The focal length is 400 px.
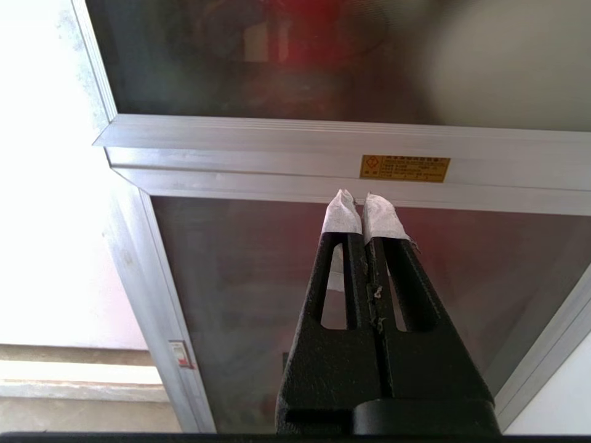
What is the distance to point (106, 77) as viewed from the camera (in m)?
0.359

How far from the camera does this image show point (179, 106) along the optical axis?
372 mm

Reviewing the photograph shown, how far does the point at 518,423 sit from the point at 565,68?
0.711 meters

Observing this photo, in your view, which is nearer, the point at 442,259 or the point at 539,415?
the point at 442,259

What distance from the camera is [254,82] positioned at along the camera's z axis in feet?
1.155

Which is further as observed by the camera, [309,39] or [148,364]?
[148,364]

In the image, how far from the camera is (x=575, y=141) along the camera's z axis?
1.178ft

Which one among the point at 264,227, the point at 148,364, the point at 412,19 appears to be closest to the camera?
the point at 412,19

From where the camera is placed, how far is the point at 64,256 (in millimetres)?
808

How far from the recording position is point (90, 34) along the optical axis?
0.337 meters

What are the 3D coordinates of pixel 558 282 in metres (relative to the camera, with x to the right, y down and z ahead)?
(0.339, 0.078, 0.482)

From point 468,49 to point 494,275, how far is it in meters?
0.286

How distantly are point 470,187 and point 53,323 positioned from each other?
97.9cm

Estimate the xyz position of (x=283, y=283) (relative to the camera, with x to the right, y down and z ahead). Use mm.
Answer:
(-14, 80, 512)

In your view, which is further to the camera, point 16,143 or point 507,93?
point 16,143

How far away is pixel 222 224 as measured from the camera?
45.3 cm

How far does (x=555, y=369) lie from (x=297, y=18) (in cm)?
67.1

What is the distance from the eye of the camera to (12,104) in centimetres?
60.1

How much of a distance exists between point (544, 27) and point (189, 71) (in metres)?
0.298

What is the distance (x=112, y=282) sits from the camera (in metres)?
0.856

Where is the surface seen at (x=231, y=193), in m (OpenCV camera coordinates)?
(-0.066, -0.029, 0.420)

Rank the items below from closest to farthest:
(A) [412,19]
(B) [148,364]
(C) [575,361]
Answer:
(A) [412,19], (C) [575,361], (B) [148,364]

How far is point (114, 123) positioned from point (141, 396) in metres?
0.949
